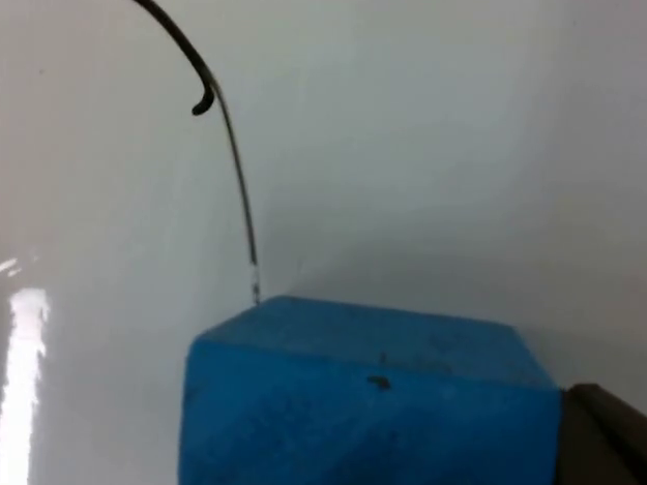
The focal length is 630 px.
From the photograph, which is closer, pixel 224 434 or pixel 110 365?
pixel 224 434

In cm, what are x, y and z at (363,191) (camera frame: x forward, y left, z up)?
(13.3, -0.9, 1.1)

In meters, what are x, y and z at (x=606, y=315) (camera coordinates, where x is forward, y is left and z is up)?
(0.126, -0.056, -0.015)

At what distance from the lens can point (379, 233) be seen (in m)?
0.133

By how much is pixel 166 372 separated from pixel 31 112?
2.61 inches

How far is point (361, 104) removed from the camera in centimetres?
13.3

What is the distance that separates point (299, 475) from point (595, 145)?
0.085m

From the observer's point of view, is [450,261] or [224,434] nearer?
[224,434]

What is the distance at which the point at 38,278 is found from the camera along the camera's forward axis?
145mm

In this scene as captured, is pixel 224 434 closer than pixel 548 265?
Yes

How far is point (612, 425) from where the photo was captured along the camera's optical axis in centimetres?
9.8

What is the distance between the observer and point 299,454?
9.2cm

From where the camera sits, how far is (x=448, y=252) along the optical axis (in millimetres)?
131

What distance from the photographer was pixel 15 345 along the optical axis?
0.482 ft

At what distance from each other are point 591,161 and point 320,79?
0.187 feet

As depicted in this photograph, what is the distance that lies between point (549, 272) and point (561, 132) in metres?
0.028

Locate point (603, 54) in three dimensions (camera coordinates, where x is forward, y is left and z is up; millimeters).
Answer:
(125, -54, 37)

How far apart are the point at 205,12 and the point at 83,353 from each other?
8.0 centimetres

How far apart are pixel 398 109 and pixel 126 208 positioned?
0.208ft

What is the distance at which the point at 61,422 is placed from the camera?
0.145 m

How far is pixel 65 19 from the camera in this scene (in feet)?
0.468
